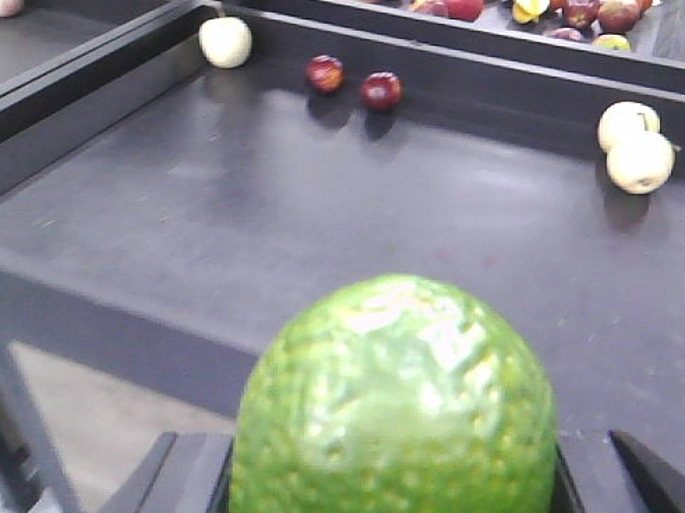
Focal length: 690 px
So which is further, the large bumpy green fruit located at column 396, row 445 or the red fruit located at column 381, row 89? The red fruit.
I'm curious how wide the red fruit located at column 381, row 89 is. (in m) 0.062 m.
